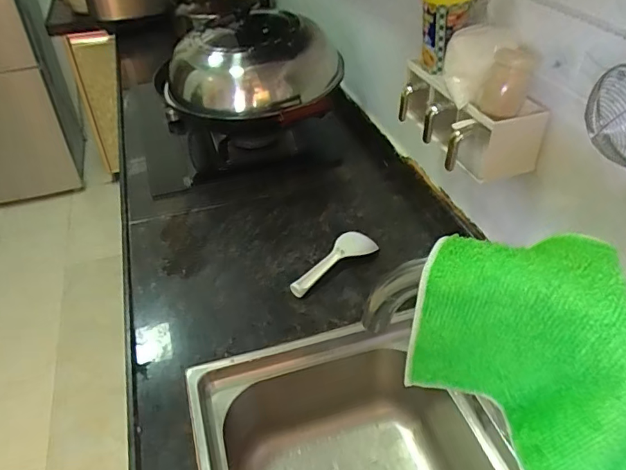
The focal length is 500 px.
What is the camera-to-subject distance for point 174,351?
0.74m

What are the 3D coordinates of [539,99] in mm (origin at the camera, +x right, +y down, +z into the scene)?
(287, -172, 632)

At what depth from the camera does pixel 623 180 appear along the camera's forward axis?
54.9cm

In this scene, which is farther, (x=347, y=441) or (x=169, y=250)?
(x=169, y=250)

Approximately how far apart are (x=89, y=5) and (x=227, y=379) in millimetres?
1527

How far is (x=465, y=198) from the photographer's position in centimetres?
88.5

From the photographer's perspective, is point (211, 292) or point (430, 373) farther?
point (211, 292)

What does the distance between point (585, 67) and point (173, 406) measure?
0.67 m

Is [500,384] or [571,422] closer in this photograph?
[571,422]

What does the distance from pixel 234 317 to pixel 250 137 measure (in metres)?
0.41

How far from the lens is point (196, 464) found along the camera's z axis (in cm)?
60.3

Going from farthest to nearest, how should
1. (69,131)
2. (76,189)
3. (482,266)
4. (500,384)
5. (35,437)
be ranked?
(69,131), (76,189), (35,437), (500,384), (482,266)

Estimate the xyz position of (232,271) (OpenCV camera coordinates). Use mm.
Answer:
(-134, 60, 823)

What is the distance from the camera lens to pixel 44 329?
1825 millimetres

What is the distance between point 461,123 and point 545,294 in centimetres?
40.0

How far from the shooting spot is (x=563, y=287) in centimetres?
28.2

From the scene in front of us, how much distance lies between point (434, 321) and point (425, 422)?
1.735 ft

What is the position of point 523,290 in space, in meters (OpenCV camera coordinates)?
(0.123, 0.032, 0.292)

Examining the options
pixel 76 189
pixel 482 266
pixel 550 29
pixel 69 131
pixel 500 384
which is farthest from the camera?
pixel 69 131

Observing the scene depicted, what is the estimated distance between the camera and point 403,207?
0.94 meters

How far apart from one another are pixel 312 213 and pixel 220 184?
22.9 centimetres

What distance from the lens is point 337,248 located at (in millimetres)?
825

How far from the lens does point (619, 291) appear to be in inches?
10.77
